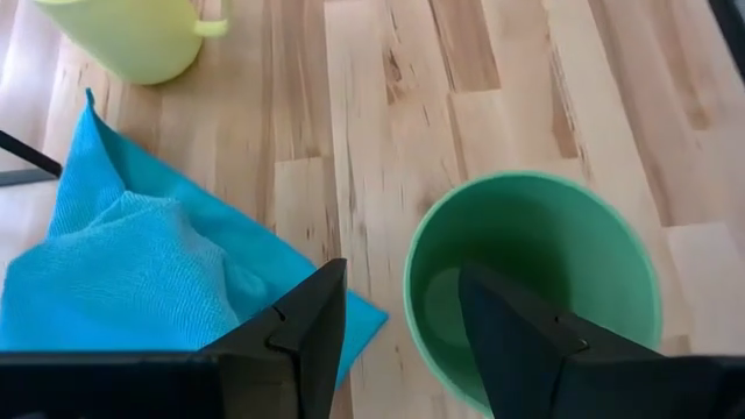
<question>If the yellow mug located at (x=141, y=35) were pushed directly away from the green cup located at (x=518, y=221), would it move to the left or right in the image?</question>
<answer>Left.</answer>
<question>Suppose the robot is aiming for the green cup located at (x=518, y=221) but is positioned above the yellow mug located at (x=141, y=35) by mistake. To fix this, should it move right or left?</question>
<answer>Right.</answer>
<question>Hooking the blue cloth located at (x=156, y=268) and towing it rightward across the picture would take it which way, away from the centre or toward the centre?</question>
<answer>Toward the centre.</answer>
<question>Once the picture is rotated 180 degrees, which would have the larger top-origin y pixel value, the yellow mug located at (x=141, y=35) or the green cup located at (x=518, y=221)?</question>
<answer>The yellow mug.</answer>
